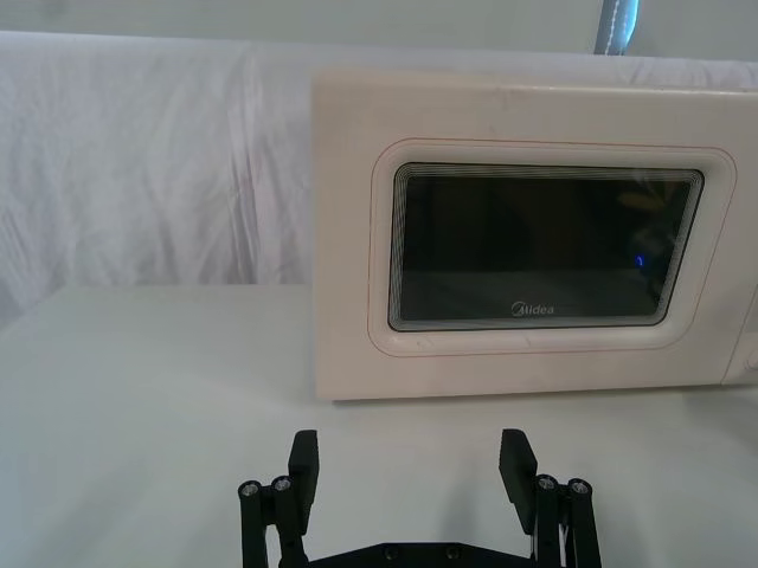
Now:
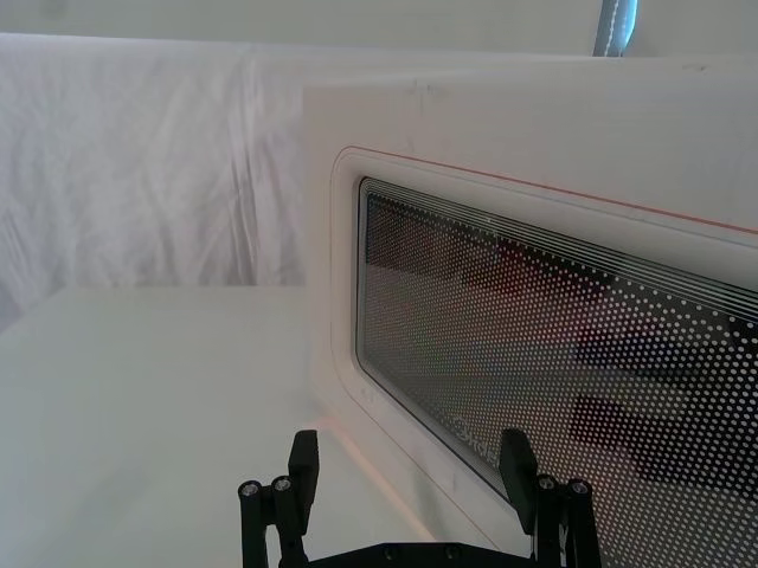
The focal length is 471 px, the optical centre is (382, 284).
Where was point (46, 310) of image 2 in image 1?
[46, 309]
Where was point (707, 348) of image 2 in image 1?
moved
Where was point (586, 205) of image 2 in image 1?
moved
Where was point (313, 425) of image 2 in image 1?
[314, 423]
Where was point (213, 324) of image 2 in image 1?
[214, 323]
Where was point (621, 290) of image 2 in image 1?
moved
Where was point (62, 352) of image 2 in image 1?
[62, 350]
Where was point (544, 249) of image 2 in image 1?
moved
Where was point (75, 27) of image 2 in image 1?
[74, 25]
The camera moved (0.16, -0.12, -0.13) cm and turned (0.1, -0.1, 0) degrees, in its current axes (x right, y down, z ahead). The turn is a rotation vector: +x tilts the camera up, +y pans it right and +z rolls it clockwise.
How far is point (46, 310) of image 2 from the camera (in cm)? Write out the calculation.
Same point in image 1: (46, 309)
Lens distortion: small
Corrected for the turn = (46, 309) rotated by (-0.1, 0.1, 0) degrees = (47, 310)
Shift in x = 47 - 46 = 1 px, too small to triangulate
Estimated depth: about 55.6 cm
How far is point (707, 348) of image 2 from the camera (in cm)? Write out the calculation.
Same point in image 1: it moved, so can't triangulate
Estimated depth: about 13.8 cm
